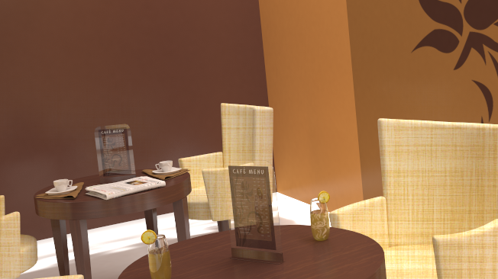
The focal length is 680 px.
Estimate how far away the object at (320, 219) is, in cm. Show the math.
Opposite edges: (321, 191), (321, 241)
True span: about 17.7 cm
Span in the image = 241 - 191 = 50 px
Distance from the camera = focal length * true span / span in the image = 680 * 17.7 / 50 = 240.7 cm
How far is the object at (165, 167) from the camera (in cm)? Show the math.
Opposite edges: (153, 173), (179, 167)
True span: about 15.9 cm
Span in the image = sqrt((179 - 153)^2 + (173 - 167)^2) = 27 px
Distance from the camera = focal length * true span / span in the image = 680 * 15.9 / 27 = 400.4 cm
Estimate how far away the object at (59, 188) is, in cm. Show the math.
Opposite edges: (45, 192), (77, 188)
True span: about 17.6 cm
Span in the image = sqrt((77 - 45)^2 + (192 - 188)^2) = 32 px
Distance from the camera = focal length * true span / span in the image = 680 * 17.6 / 32 = 374.0 cm
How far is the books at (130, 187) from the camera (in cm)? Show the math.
Opposite edges: (88, 194), (163, 180)
True span: about 41.7 cm
Span in the image = sqrt((163 - 88)^2 + (194 - 180)^2) = 76 px
Distance from the camera = focal length * true span / span in the image = 680 * 41.7 / 76 = 373.1 cm
